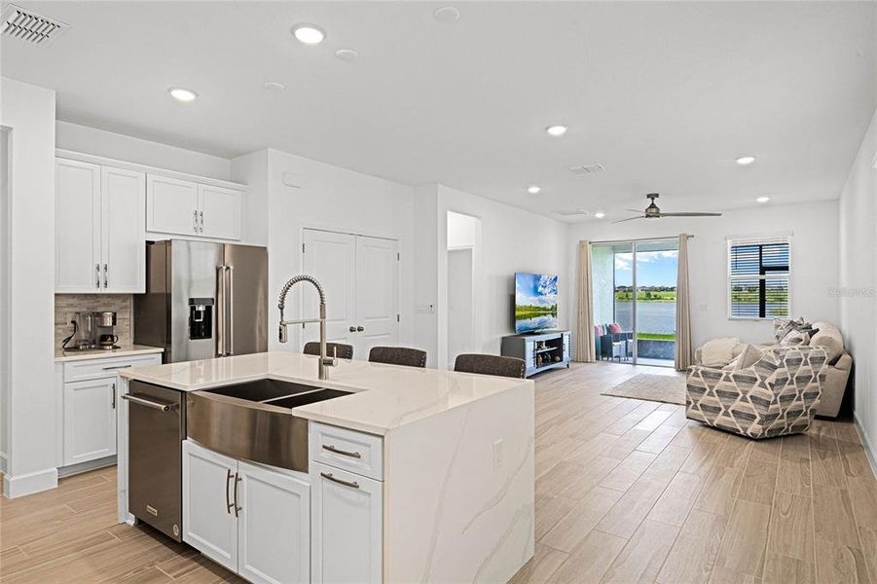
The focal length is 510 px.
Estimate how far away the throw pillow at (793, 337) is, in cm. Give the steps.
Endpoints: (780, 340), (810, 339)
Real size ≈ 32.3 cm
Size in pixels = √((810 - 780)² + (340 - 339)²) = 30 px
Distance from the camera = focal length · real size / size in pixels = 510 · 32.3 / 30 = 549.1 cm
